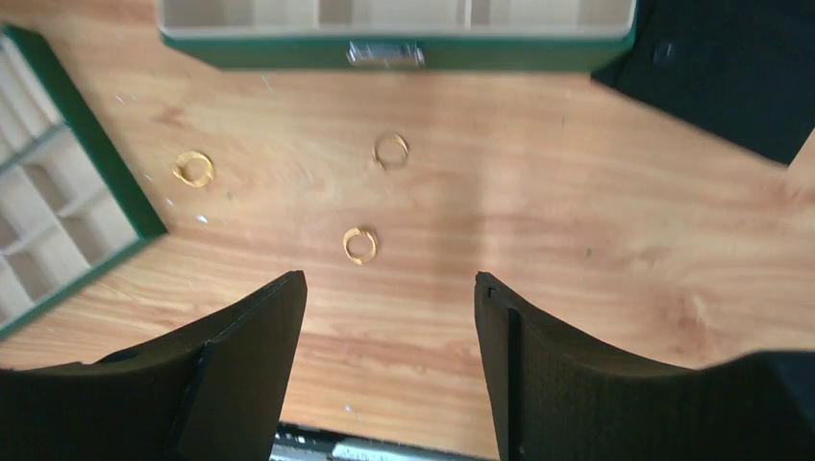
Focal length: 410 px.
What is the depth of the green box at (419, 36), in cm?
19.3
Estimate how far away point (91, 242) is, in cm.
28.0
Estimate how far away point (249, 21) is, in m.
0.252
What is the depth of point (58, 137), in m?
0.263
